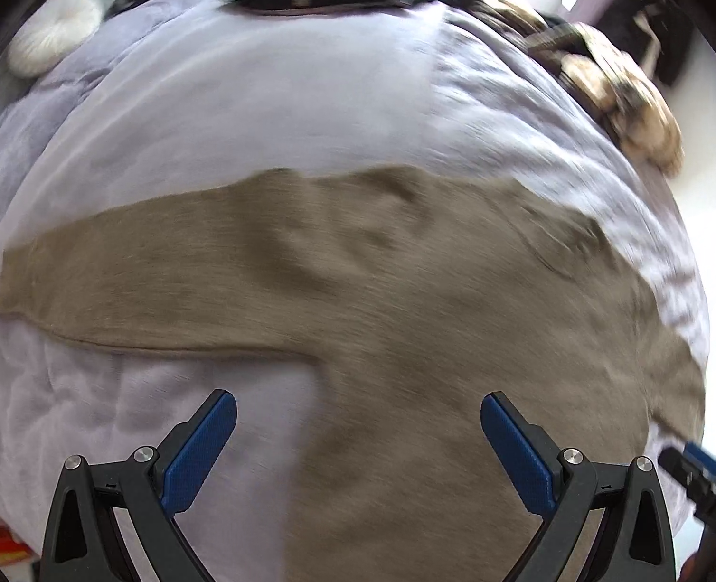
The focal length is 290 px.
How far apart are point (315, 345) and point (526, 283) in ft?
0.59

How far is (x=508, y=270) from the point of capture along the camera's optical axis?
0.22 meters

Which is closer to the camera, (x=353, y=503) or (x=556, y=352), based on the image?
(x=353, y=503)

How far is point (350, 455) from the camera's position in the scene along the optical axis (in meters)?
0.16

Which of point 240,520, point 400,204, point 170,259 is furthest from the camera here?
point 400,204

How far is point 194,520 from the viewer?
5.07 inches

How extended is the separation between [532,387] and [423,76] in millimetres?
377

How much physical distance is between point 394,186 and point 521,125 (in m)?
0.24

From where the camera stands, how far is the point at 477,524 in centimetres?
15.2

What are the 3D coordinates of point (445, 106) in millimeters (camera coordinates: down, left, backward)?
(-220, -103, -288)

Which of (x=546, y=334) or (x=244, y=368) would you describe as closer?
(x=244, y=368)

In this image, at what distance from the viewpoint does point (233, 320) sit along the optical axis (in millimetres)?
177

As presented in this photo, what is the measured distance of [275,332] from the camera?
17.9 cm

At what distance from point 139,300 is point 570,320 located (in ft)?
1.17

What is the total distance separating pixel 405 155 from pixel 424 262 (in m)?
0.11

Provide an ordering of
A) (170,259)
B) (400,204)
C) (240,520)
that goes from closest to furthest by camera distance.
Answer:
(240,520) → (170,259) → (400,204)

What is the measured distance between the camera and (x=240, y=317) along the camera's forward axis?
0.18m

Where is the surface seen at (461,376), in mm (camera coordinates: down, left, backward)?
(58, -72, -189)

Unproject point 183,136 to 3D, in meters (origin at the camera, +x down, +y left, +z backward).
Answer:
(-0.148, 0.163, -0.214)

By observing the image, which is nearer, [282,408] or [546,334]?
[282,408]

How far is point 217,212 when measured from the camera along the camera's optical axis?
0.20 metres

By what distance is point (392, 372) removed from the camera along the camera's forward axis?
182 mm

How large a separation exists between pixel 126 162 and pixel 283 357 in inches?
9.62
